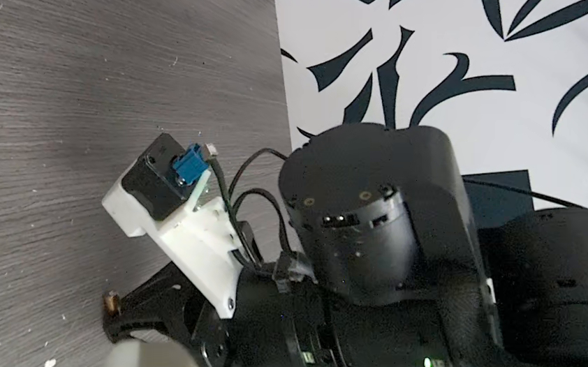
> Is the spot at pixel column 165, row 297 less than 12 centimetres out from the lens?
no
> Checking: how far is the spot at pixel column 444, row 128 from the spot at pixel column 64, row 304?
60.4 centimetres
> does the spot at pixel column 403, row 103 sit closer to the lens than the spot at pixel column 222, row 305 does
no
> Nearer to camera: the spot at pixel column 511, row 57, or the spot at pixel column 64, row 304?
the spot at pixel column 64, row 304
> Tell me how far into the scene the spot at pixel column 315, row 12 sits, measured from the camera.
78.8 centimetres
